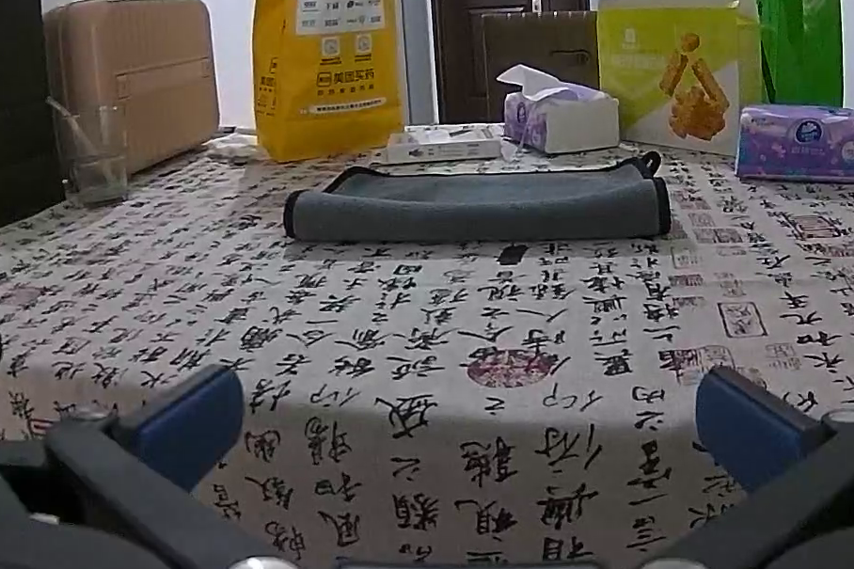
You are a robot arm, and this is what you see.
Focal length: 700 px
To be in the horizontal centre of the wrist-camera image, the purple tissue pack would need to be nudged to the left.
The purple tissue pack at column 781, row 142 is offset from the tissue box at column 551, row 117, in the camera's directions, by 202 millimeters right, 41 millimeters down and 170 millimeters back.
